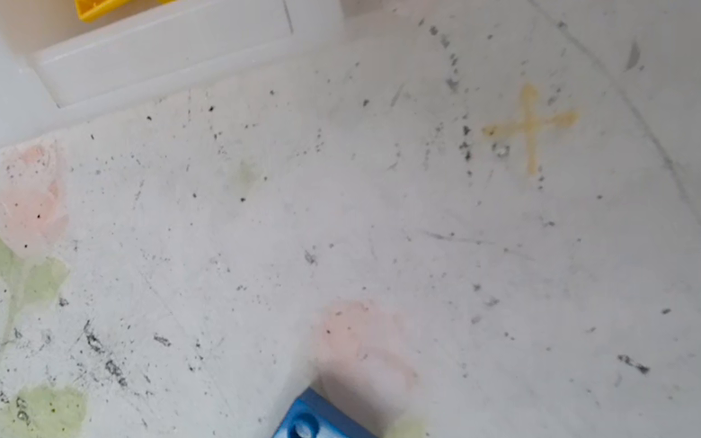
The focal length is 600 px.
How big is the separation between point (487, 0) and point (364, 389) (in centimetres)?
12.8

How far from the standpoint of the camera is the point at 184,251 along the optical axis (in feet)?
0.775

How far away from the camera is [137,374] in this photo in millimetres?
237

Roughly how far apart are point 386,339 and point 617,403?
0.069m

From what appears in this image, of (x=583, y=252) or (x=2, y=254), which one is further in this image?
(x=2, y=254)

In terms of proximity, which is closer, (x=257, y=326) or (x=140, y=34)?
(x=140, y=34)

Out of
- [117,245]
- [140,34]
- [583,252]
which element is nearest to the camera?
[140,34]

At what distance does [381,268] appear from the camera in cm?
22.5

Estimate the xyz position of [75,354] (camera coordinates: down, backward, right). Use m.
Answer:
(0.056, -0.242, -0.119)

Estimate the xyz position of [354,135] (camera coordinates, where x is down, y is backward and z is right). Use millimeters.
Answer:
(-27, -228, -1)

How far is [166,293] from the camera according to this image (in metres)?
0.237

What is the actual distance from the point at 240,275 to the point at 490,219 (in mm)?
88

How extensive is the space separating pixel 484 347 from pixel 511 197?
0.047 metres

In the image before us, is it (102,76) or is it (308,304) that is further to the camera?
(308,304)

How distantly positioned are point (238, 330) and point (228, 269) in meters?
0.023

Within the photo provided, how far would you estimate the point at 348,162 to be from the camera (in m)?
0.228

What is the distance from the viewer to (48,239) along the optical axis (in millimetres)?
246

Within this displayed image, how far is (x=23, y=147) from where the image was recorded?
249mm

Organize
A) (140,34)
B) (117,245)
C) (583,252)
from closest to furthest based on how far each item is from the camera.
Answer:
1. (140,34)
2. (583,252)
3. (117,245)

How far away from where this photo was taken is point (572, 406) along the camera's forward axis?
215mm

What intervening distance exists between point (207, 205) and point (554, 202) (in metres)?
0.118

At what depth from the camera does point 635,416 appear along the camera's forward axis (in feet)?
0.697

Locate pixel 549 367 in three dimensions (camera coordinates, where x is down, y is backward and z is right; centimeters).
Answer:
(4.5, -21.6, 5.9)
